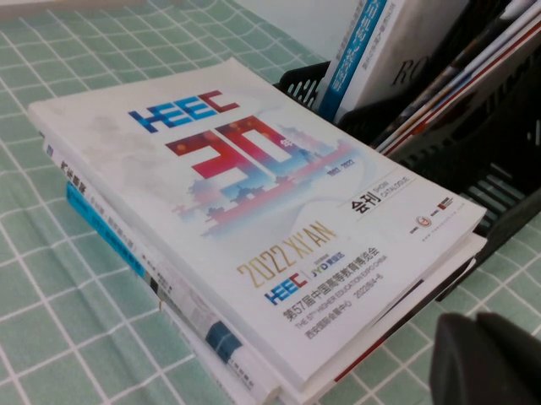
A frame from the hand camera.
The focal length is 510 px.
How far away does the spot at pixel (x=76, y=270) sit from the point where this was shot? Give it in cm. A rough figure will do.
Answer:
Depth: 42 cm.
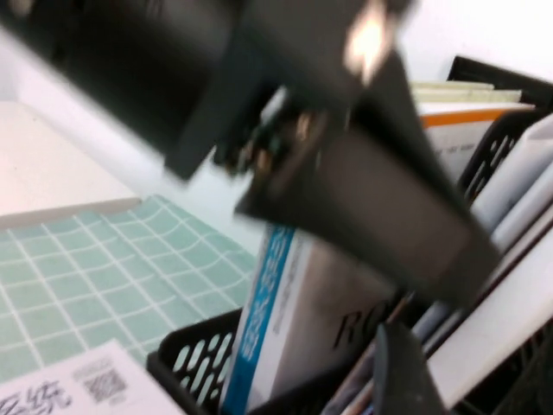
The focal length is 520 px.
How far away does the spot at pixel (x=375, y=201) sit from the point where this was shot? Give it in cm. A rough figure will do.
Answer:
Depth: 15 cm.
